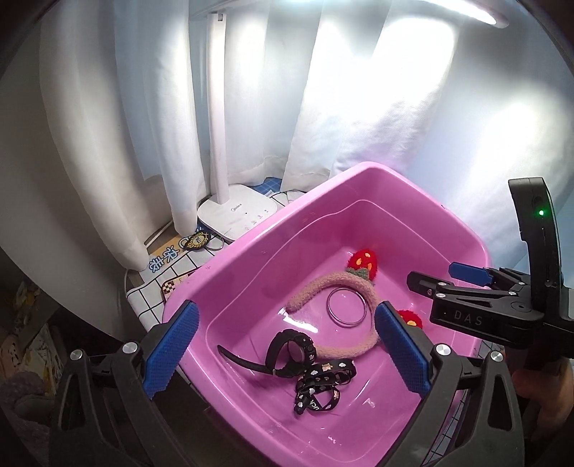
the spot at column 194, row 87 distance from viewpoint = 25cm.
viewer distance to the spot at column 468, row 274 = 17cm.
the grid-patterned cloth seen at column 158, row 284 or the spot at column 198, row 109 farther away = The grid-patterned cloth seen at column 158, row 284.
